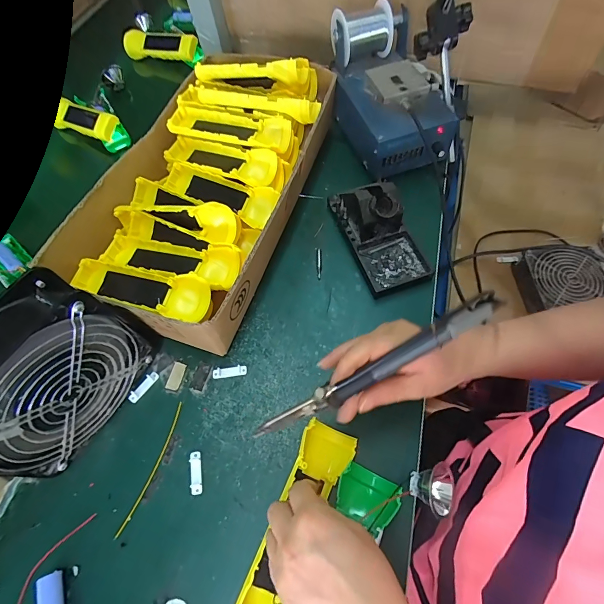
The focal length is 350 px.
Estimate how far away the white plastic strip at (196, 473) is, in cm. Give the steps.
Opposite edges: (195, 451), (196, 495)
Actual span parallel to the image plane ≈ 4.3 cm
Span in the image = √((196 - 195)² + (495 - 451)²) = 44 px
Distance from the camera = focal length · actual span / span in the image = 350 · 4.3 / 44 = 34.2 cm
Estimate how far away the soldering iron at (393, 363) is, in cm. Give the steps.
Opposite edges: (257, 436), (496, 297)
Actual span parallel to the image plane ≈ 20.8 cm
Span in the image = √((496 - 257)² + (436 - 297)²) = 276 px
Distance from the camera = focal length · actual span / span in the image = 350 · 20.8 / 276 = 26.4 cm
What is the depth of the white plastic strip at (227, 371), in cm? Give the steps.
Opposite edges: (211, 374), (247, 369)
Actual span parallel to the image plane ≈ 3.8 cm
Span in the image = √((247 - 211)² + (374 - 369)²) = 36 px
Distance from the camera = focal length · actual span / span in the image = 350 · 3.8 / 36 = 36.9 cm
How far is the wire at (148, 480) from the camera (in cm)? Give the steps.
Opposite edges: (182, 403), (116, 539)
Actual span parallel to the image plane ≈ 14.8 cm
Span in the image = √((182 - 116)² + (539 - 403)²) = 151 px
Distance from the camera = focal length · actual span / span in the image = 350 · 14.8 / 151 = 34.3 cm
